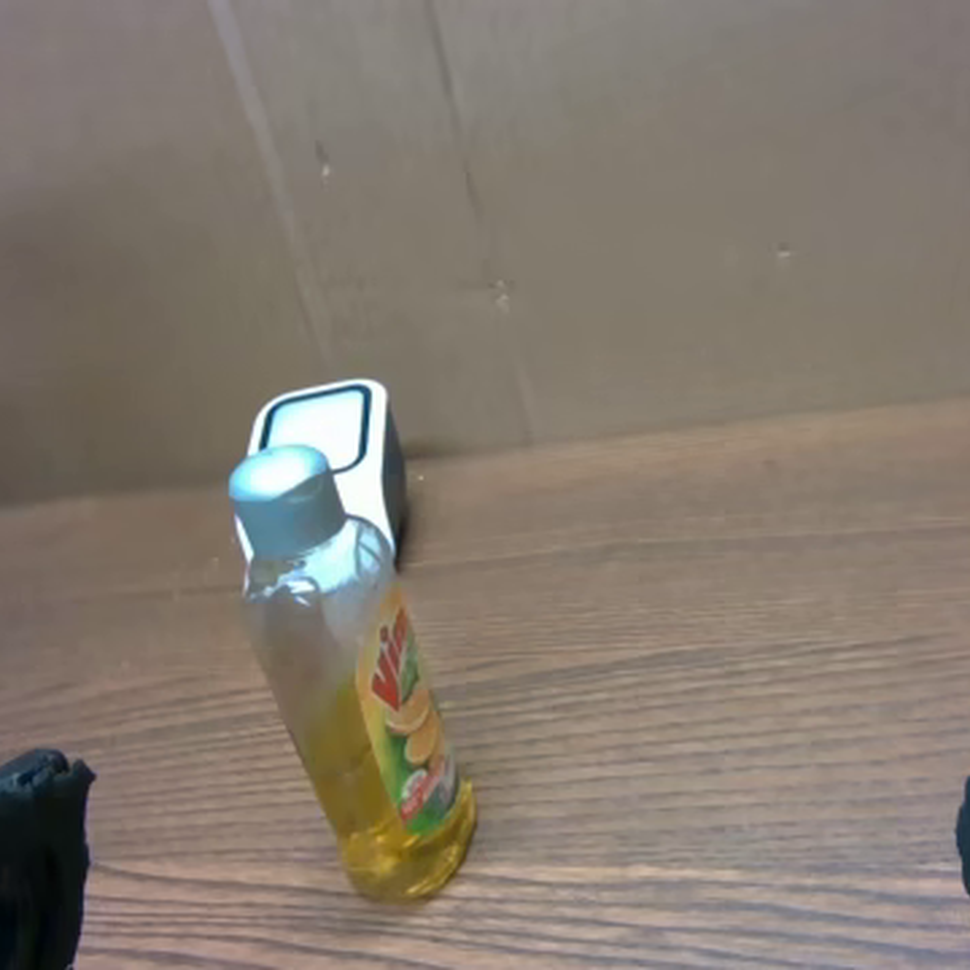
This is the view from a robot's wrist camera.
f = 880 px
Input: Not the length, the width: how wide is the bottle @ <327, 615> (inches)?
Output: 1.8 inches
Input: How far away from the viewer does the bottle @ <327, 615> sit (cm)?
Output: 26.2 centimeters
